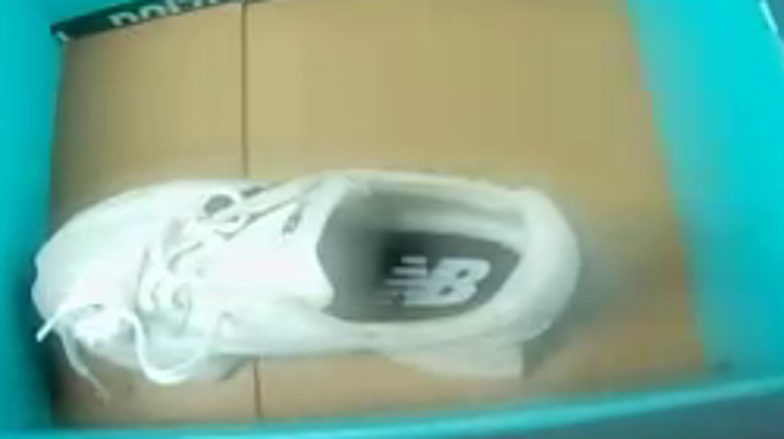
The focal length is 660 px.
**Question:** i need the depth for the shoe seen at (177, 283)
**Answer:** 27.9 centimeters

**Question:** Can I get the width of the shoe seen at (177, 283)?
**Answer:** 7.1 centimeters

